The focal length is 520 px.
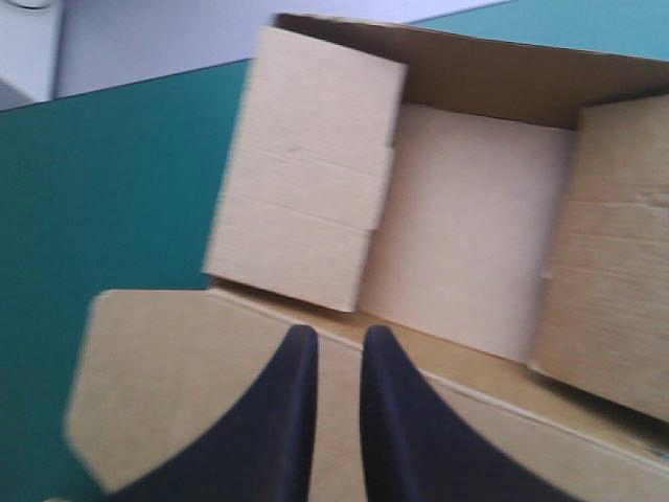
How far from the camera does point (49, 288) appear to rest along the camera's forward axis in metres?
0.49

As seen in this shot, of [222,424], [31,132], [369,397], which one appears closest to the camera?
[222,424]

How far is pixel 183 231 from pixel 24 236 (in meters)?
0.17

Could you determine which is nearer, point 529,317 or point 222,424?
point 222,424

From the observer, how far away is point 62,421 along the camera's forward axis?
44.6 cm

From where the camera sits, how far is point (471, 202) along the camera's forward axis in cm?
41.0

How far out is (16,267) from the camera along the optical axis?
50.6 cm

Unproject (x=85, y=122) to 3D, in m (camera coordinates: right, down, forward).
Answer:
(-0.257, -0.108, 0.539)

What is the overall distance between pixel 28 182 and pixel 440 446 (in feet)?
1.87

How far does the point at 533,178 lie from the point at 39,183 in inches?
18.56

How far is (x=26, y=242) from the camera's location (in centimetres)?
51.2

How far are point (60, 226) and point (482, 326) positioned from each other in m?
0.40

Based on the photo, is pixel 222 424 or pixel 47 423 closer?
pixel 222 424

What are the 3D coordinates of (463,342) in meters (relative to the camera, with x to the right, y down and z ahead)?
(0.094, 0.084, 0.375)

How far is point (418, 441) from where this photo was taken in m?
0.07

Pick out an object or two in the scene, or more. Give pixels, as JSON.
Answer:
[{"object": "side walls", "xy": [303, 221]}]

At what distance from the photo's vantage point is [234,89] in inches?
19.87

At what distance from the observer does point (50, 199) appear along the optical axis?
0.52 meters
